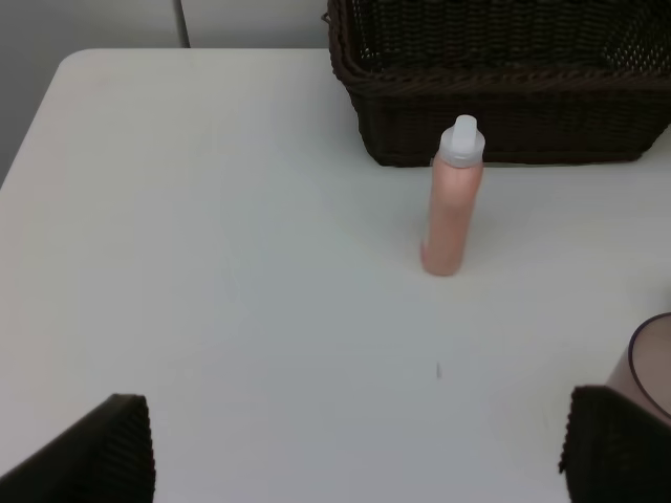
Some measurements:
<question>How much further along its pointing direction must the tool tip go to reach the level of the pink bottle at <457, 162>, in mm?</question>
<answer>Roughly 281 millimetres</answer>
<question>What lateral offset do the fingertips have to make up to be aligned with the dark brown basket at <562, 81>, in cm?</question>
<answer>Right by 15.6 centimetres</answer>
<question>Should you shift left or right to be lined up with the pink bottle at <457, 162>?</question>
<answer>Right</answer>
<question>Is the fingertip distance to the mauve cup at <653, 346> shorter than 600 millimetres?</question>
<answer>Yes</answer>
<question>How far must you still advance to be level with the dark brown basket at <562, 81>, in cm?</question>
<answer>Roughly 36.5 centimetres</answer>
